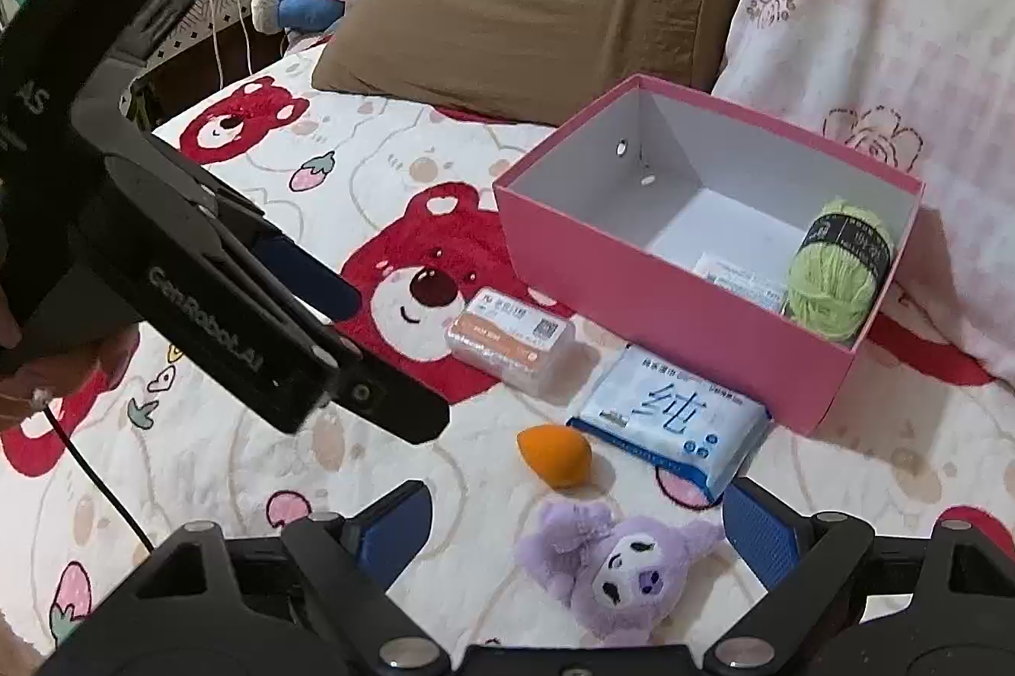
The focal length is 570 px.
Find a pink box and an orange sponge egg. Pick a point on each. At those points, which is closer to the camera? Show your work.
Pink box: at (662, 176), depth: about 55.5 cm
Orange sponge egg: at (556, 454), depth: about 36.0 cm
Depths: 36.0 < 55.5
Closer: orange sponge egg
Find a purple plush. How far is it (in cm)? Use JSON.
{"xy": [619, 578], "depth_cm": 29.9}
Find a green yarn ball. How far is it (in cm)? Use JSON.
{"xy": [831, 289], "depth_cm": 38.4}
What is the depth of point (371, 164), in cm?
62.5
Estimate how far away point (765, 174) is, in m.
0.478
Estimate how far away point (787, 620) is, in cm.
6.2
